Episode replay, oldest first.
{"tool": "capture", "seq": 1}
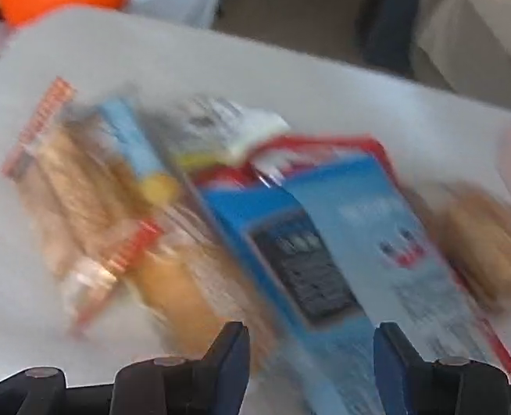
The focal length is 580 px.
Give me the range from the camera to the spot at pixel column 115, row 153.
Roughly 9.4 inches.
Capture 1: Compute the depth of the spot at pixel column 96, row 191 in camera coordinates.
Depth: 8.3 inches.
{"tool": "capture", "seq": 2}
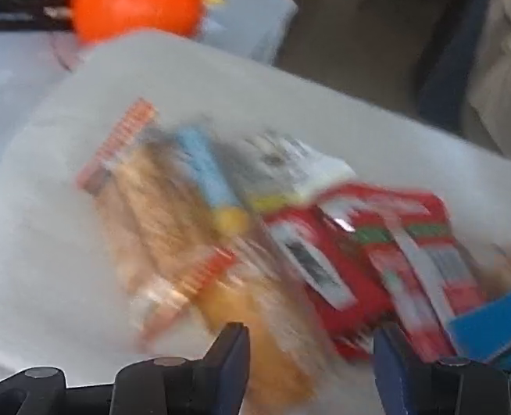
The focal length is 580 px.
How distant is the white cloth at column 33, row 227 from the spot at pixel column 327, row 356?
Estimated: 5.5 inches.
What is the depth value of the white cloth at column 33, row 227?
Estimated at 9.8 inches.
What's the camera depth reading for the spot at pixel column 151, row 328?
Approximately 8.4 inches.
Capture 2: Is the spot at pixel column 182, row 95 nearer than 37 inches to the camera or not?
Yes.
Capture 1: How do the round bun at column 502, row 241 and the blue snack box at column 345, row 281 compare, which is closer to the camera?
The blue snack box, it seems.
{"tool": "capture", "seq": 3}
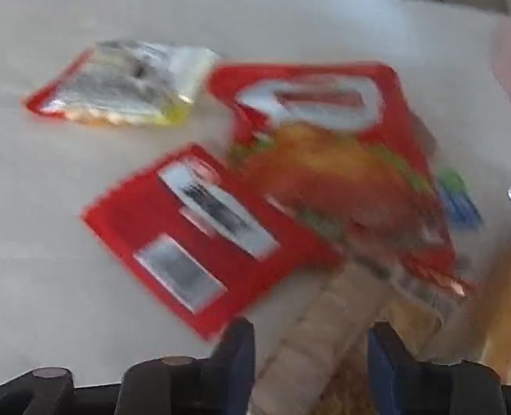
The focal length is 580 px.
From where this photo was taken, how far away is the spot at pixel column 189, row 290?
The spot at pixel column 189, row 290 sits about 7.8 inches away.
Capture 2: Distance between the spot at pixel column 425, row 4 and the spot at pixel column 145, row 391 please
About 141.9 inches, straight-line.
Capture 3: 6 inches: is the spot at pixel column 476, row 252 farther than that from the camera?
Yes.
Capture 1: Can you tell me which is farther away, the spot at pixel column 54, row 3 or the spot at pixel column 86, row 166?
Farther: the spot at pixel column 54, row 3
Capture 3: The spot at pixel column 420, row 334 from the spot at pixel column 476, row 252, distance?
Estimated: 3.0 inches.
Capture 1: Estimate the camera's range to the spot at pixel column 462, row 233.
Looks like 11.0 inches.
